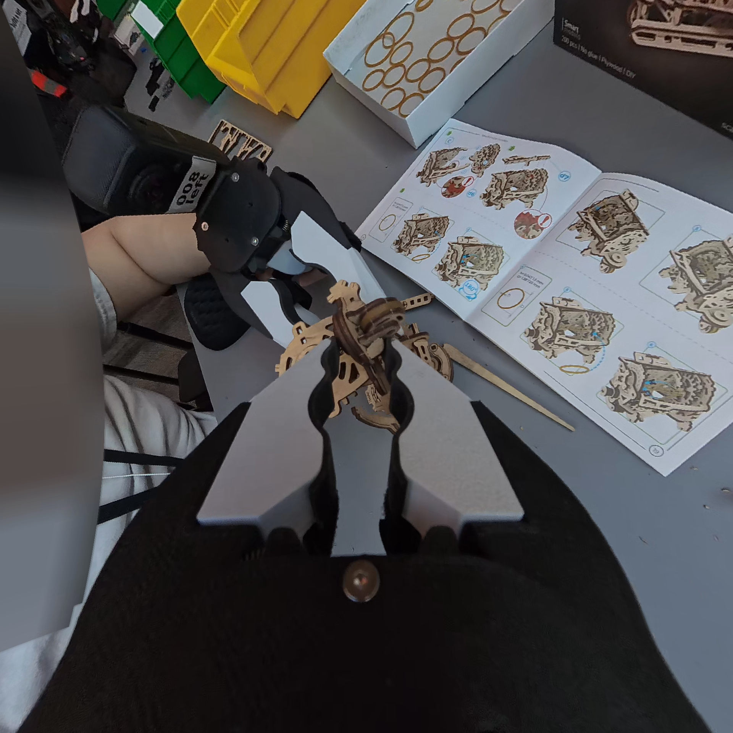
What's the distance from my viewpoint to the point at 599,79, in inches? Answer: 9.4 inches
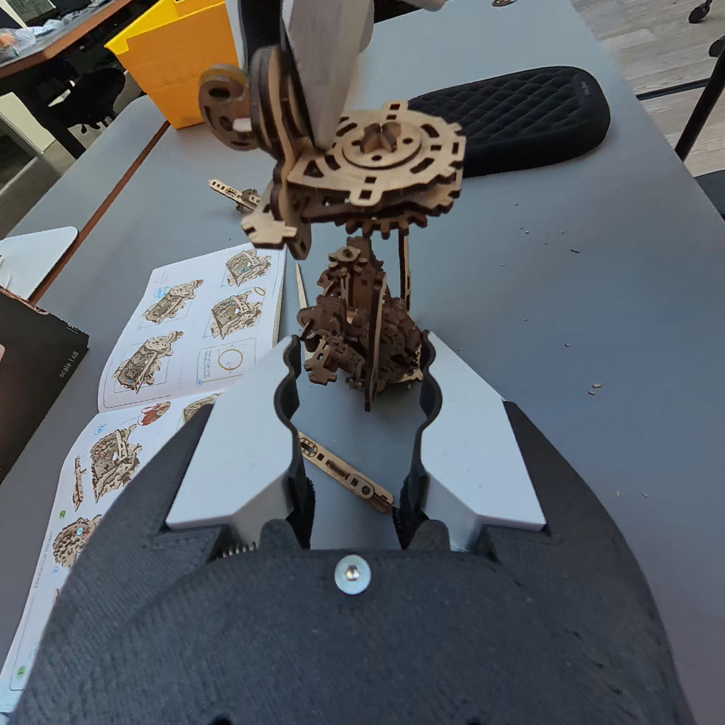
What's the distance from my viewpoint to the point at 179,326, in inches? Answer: 9.6 inches
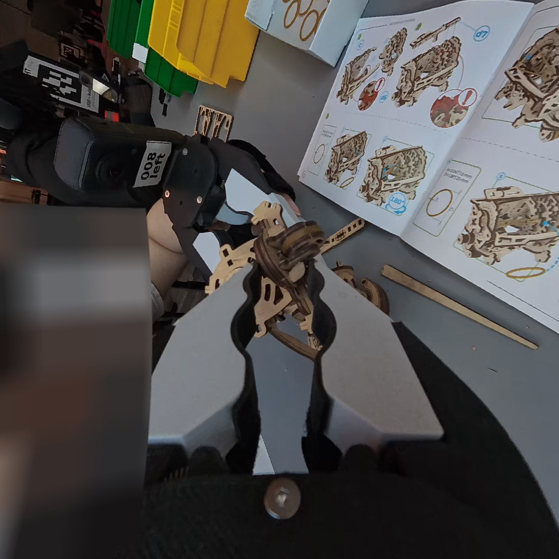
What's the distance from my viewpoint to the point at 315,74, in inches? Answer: 12.6 inches
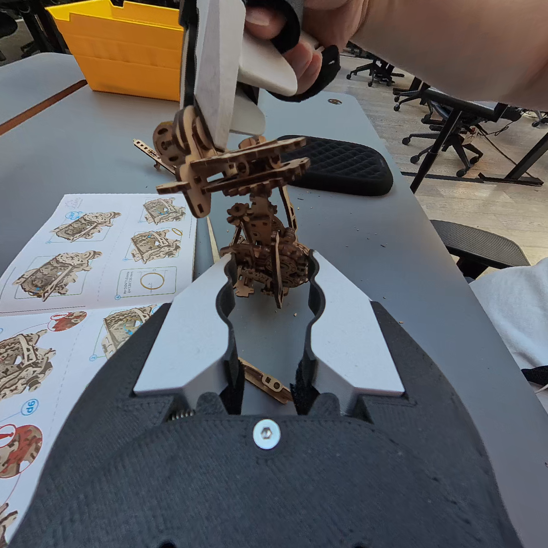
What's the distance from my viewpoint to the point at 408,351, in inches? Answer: 2.8 inches
